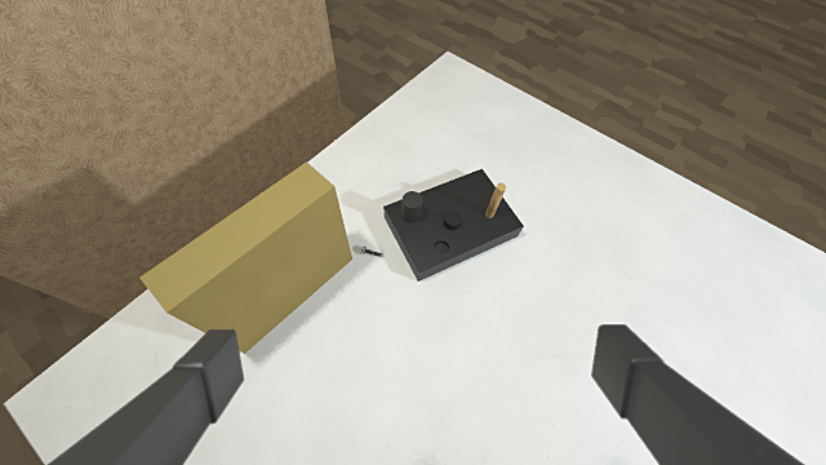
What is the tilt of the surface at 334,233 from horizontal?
90°
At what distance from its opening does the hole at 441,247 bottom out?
0.6 cm
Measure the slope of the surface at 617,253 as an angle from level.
0°
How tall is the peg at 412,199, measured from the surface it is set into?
3.1 cm
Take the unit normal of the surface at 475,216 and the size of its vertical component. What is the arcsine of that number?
90°
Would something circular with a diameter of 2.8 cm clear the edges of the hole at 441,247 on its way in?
No
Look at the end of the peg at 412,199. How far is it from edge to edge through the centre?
2.2 cm
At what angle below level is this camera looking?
61°
